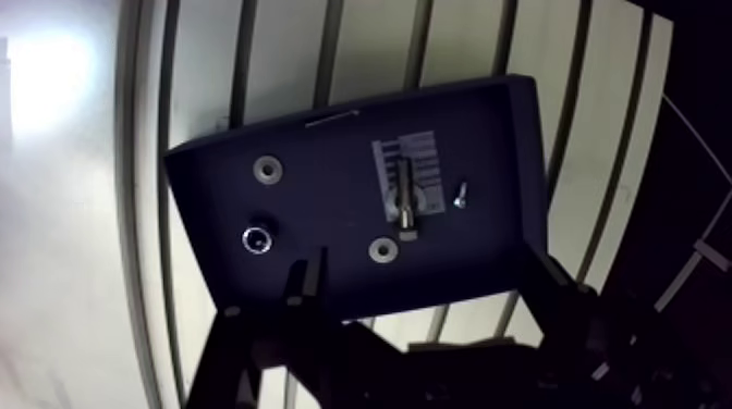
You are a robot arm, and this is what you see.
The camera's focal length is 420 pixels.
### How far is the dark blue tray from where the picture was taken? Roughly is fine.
25 cm

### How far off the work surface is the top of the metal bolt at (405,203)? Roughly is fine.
2 cm

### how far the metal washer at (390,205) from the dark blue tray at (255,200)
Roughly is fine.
8 cm

